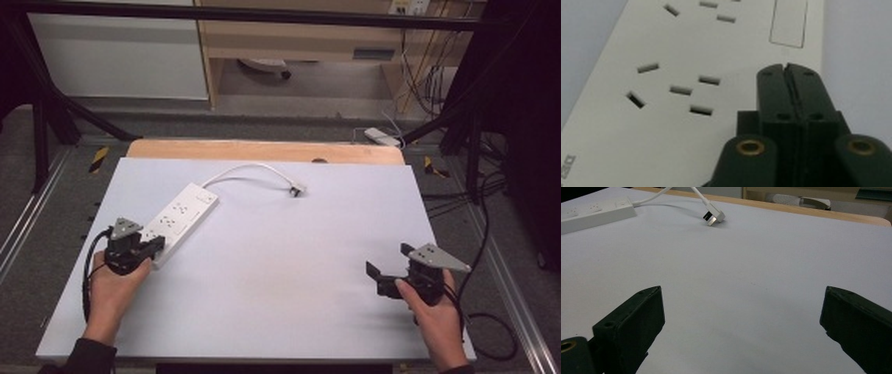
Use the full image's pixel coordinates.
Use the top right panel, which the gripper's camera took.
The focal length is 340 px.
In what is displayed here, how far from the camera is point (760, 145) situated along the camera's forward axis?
0.245 feet

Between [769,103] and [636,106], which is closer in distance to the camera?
[769,103]

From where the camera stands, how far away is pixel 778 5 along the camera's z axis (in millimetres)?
148

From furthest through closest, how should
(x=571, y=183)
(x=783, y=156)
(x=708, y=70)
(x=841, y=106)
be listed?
(x=841, y=106) > (x=708, y=70) > (x=571, y=183) > (x=783, y=156)

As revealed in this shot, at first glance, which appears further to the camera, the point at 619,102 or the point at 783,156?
the point at 619,102

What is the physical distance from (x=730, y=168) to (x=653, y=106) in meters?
0.06

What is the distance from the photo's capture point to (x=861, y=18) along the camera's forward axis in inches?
7.07

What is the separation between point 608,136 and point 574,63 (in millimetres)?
59

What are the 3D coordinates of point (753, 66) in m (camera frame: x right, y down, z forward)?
(0.011, -0.011, 0.131)

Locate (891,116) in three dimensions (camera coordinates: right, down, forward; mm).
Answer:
(75, 10, 149)

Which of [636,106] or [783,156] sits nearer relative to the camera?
[783,156]

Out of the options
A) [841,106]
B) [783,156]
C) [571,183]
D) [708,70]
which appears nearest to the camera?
[783,156]

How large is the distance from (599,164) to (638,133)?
0.01 meters

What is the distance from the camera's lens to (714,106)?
122 mm

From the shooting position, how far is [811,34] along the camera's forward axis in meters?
0.14

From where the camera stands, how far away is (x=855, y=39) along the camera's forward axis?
172 millimetres

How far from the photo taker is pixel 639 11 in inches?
5.64

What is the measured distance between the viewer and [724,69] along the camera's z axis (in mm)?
130

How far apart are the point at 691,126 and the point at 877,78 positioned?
0.317ft

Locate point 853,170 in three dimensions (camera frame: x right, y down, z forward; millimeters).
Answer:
(25, 15, 65)

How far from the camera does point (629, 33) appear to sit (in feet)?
0.45

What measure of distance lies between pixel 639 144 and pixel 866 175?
0.07 meters

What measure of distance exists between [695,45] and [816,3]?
59 millimetres
